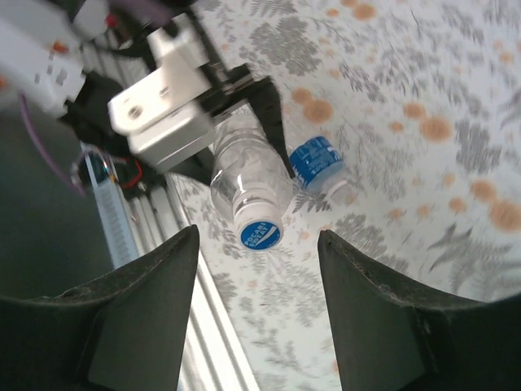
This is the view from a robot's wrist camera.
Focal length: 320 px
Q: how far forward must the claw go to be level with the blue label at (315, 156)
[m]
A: Approximately 0.22 m.
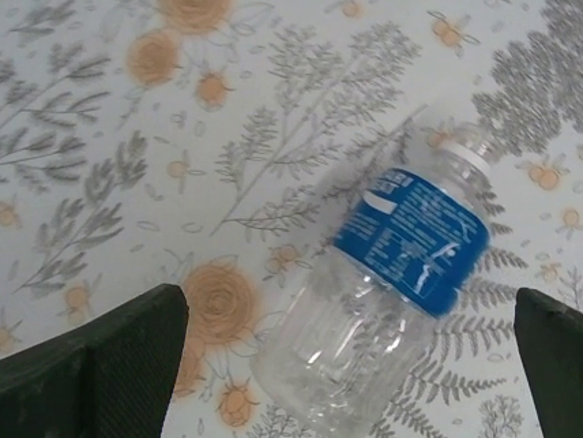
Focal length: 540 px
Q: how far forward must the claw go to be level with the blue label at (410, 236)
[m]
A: Approximately 0.07 m.
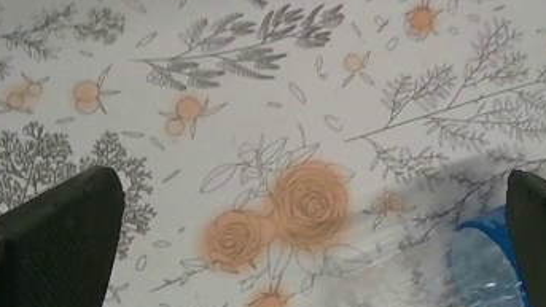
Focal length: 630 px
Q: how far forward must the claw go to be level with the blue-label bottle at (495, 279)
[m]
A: Approximately 0.05 m.
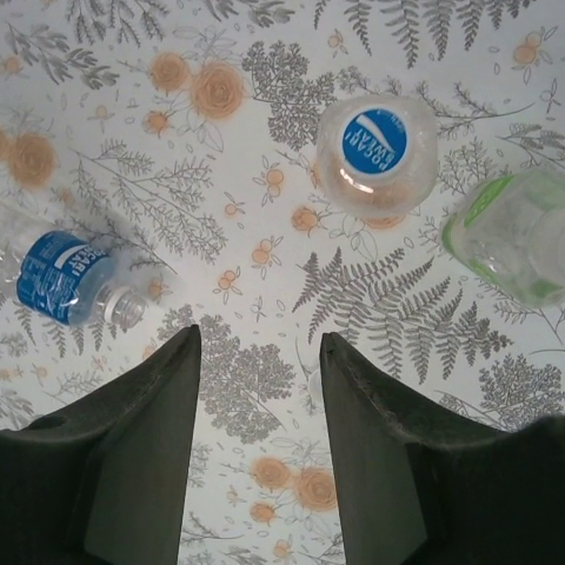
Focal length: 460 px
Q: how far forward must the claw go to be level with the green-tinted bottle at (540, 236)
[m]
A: Approximately 0.05 m.
